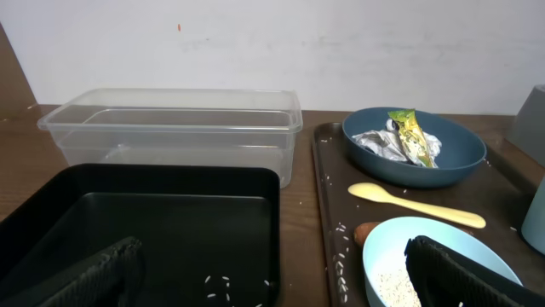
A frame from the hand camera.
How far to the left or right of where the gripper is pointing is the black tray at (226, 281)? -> About 0.044 m to the left.
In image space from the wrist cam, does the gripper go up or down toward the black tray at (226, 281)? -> Down, as the camera sees it.
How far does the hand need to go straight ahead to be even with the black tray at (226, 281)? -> Roughly 0.109 m.
